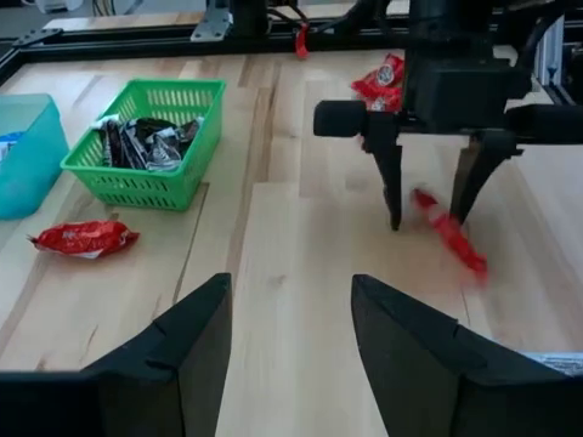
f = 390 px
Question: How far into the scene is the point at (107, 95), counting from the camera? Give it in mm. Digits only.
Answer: 509

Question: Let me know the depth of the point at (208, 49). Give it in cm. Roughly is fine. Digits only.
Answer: 57

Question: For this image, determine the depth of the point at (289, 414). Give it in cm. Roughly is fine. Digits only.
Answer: 24

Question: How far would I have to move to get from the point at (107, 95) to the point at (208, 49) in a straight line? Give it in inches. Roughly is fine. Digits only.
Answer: 6

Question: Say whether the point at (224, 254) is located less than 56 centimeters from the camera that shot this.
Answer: yes

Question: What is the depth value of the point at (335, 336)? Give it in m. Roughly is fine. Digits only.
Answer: 0.27

